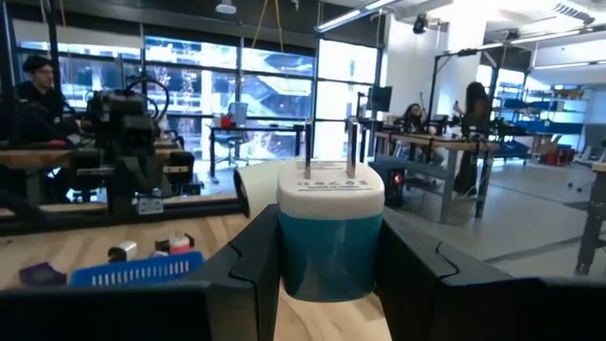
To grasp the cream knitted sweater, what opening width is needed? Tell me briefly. There isn't a cream knitted sweater in this view.
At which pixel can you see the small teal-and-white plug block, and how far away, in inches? 330,227, 3.3 inches
